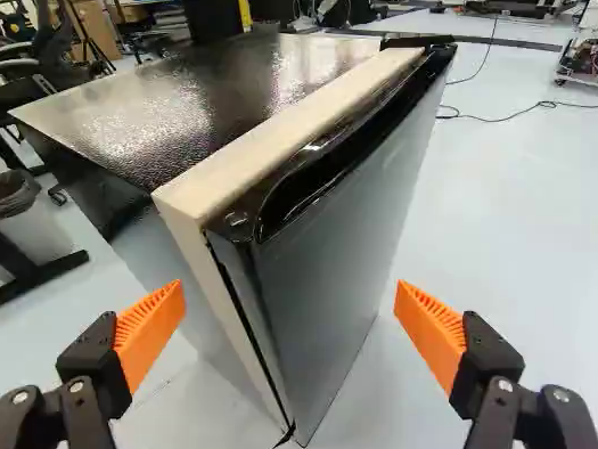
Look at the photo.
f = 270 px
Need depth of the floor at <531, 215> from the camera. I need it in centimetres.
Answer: 126.2 centimetres.
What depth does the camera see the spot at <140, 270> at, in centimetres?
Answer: 40.6 centimetres.
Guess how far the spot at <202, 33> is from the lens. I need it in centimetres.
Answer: 351.1 centimetres.
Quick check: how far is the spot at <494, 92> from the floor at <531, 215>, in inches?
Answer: 62.8 inches.
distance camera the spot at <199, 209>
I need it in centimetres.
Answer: 16.7 centimetres.
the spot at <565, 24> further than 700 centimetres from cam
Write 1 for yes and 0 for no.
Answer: 0
